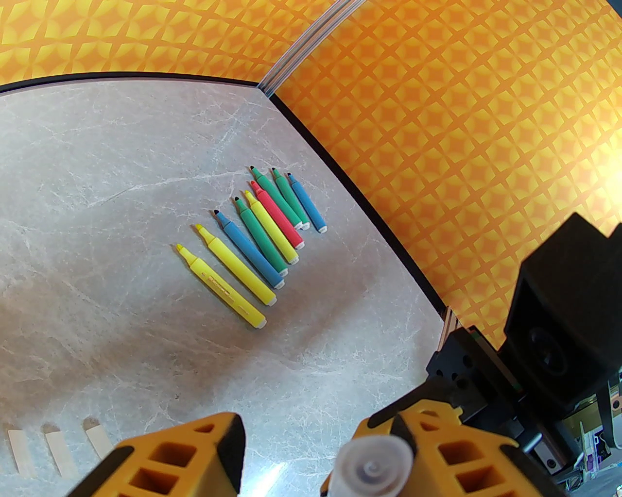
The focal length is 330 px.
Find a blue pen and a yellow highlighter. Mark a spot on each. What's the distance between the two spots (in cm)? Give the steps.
Blue pen: at (245, 245), depth ≈ 37.9 cm
Yellow highlighter: at (219, 249), depth ≈ 34.9 cm
Gap in the image plane ≈ 2.4 cm
Depth gap = 37.9 - 34.9 = 3.0 cm
Straight-line distance = sqrt(gap in the image plane^2 + depth gap^2) = sqrt(2.4^2 + 3.0^2) = 3.8 cm
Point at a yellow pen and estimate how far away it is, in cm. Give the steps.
Position in the image: (197, 264)
Edge pixels: (176, 247), (263, 326)
Size in pixels = sqrt((263 - 176)^2 + (326 - 247)^2) = 118 px
Real size ≈ 12.3 cm
Depth = focal length * real size / size in pixels = 330 * 12.3 / 118 = 34.4 cm
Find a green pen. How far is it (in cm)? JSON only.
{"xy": [282, 182], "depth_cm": 50.6}
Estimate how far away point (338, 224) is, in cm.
58.0
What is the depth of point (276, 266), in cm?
39.8
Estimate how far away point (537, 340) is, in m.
0.078
